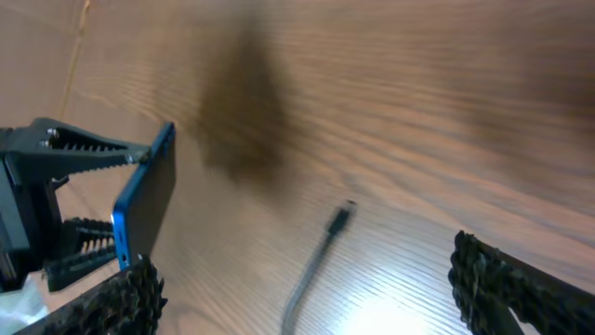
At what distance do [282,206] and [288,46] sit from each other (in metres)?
0.160

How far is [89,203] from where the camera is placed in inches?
21.72

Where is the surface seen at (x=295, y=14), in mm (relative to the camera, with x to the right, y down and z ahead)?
(0, -153, 304)

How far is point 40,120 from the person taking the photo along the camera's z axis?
211 mm

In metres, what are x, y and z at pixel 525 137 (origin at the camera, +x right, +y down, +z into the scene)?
(0.140, -0.017, 0.181)

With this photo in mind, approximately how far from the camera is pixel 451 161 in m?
0.204

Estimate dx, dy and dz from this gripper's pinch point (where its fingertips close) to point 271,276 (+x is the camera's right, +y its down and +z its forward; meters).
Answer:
(-0.022, 0.069, 0.188)

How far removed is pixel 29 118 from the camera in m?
0.666

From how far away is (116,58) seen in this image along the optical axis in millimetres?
556

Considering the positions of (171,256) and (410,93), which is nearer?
(410,93)

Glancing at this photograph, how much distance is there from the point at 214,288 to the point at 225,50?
275mm

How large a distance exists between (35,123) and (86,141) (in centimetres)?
3.2

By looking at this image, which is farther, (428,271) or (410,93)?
(410,93)

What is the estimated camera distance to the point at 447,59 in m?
0.213

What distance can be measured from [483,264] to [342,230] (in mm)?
169

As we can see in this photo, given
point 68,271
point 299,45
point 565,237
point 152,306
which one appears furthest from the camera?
point 299,45

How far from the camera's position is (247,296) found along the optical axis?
11.73 inches

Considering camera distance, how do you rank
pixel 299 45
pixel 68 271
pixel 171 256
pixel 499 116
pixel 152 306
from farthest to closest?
pixel 171 256 → pixel 299 45 → pixel 68 271 → pixel 499 116 → pixel 152 306

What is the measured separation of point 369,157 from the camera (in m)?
0.239

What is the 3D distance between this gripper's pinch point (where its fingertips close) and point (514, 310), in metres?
0.057

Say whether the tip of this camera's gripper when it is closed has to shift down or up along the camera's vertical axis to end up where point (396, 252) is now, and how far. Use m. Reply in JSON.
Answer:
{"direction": "down", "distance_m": 0.028}

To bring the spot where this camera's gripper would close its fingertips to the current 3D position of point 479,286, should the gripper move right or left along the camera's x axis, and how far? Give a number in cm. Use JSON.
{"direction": "right", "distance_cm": 4.7}

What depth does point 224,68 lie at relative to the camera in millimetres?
362

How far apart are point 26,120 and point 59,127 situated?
0.628 m

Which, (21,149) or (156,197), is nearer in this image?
(21,149)

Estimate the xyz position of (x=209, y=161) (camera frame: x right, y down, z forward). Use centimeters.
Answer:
(-10.1, -0.5, 35.7)

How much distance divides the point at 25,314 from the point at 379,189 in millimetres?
1017
